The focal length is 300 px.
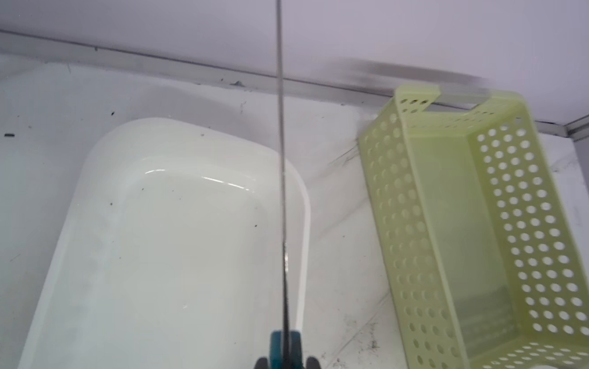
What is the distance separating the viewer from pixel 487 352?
354mm

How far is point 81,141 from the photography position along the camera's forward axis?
0.844 ft

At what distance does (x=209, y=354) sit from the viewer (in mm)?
241

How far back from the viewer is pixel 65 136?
253 millimetres

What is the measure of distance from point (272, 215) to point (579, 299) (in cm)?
36.0

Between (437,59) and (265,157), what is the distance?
0.267 metres

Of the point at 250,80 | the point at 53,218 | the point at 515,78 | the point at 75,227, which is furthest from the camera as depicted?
the point at 515,78

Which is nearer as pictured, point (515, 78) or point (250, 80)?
point (250, 80)

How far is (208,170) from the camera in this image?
0.891 feet

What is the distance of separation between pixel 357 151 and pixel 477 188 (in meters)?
0.195

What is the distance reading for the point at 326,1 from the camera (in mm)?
289

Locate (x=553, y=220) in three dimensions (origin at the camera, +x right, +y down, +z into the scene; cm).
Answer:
(30.5, 4.1, 35.9)

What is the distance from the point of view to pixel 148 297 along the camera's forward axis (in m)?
0.237

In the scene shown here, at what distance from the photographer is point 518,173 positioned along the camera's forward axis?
38.8cm

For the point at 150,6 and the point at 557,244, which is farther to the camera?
the point at 557,244

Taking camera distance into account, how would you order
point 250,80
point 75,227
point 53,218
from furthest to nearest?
point 250,80
point 53,218
point 75,227

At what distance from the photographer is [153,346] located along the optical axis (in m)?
0.229

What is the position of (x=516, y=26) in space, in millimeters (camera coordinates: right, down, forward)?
(243, -160, 346)

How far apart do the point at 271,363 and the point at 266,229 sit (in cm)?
21.6

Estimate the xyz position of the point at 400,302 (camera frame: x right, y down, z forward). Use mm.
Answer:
(112, 118, 313)

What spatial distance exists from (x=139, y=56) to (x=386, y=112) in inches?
10.12

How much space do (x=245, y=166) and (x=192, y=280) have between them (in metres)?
0.103

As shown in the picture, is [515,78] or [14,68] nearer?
[14,68]
